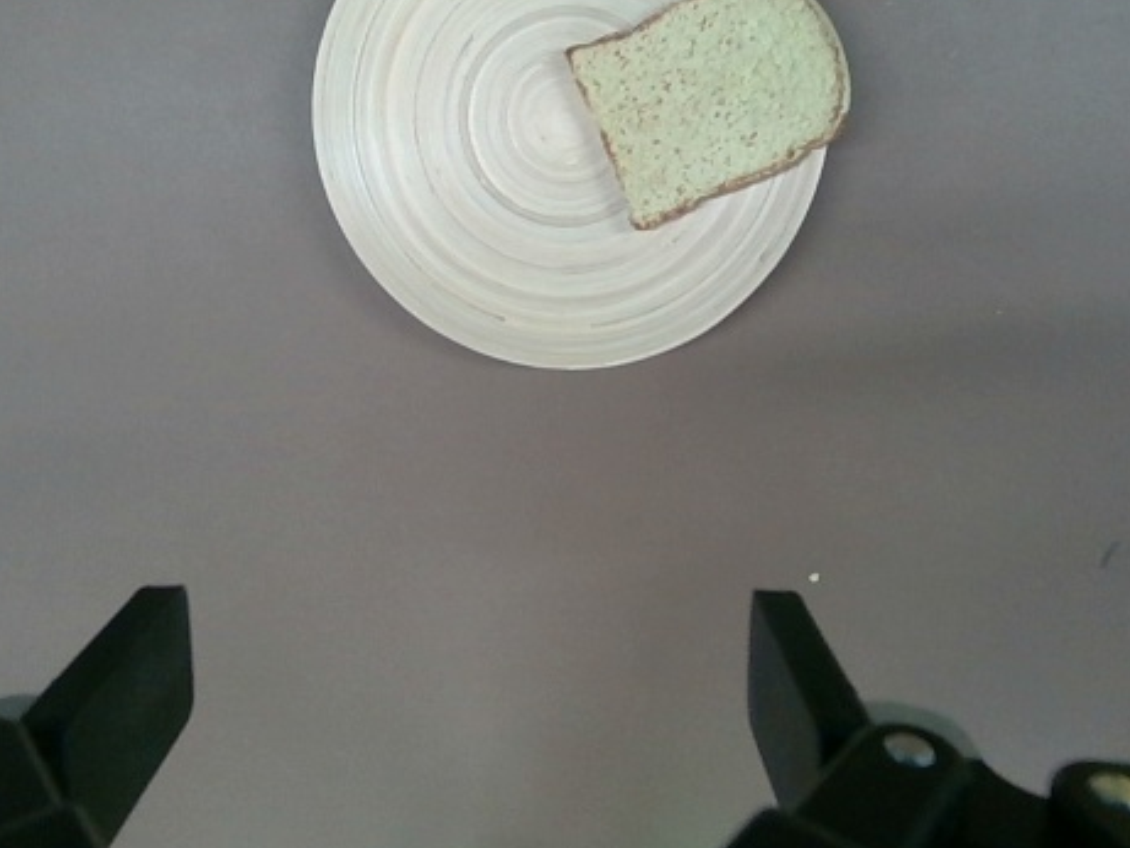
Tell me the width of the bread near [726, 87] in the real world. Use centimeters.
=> 14.1
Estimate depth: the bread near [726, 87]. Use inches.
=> 21.1
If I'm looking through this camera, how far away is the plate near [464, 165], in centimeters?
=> 59.0
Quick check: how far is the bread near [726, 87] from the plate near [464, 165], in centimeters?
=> 16.5
